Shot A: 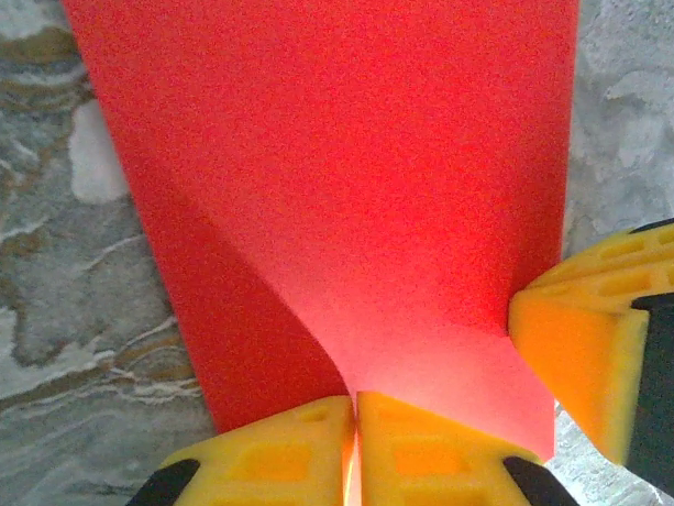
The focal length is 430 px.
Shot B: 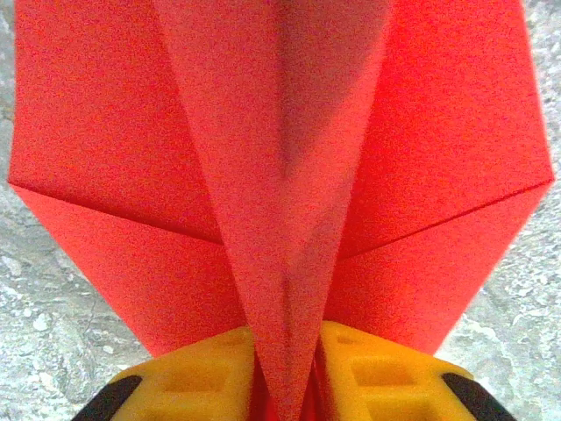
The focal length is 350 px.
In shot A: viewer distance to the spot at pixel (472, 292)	4.0 inches
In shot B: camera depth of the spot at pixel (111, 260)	3.1 inches
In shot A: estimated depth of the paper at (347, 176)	3.0 inches
